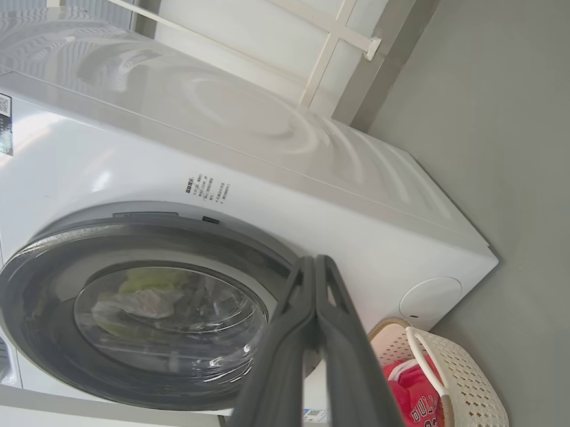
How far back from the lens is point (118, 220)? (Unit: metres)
0.340 m

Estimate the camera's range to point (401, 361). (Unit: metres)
0.517 m

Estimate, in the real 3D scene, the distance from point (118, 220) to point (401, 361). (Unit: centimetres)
47.1 cm

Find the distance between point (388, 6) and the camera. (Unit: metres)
0.934 m

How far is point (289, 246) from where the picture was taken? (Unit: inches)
15.8 in

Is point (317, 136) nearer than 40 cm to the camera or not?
no

